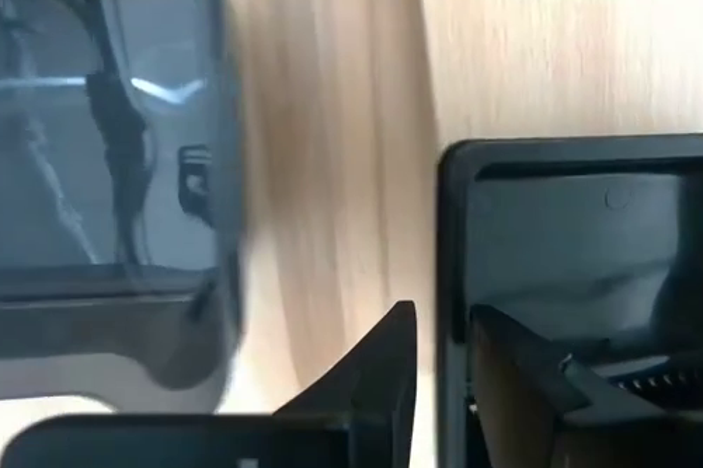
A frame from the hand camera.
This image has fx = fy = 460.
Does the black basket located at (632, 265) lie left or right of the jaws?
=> right
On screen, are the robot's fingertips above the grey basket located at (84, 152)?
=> no
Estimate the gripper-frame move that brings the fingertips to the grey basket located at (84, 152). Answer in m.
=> left: 0.134 meters / up: 0.026 meters / forward: 0.077 meters
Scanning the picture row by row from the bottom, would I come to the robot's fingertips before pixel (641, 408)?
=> no
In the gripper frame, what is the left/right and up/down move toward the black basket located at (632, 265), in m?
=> right: 0.092 meters / down: 0.028 meters
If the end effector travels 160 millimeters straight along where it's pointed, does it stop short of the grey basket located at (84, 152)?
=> no
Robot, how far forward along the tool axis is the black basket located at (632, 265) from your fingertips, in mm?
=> 92 millimeters
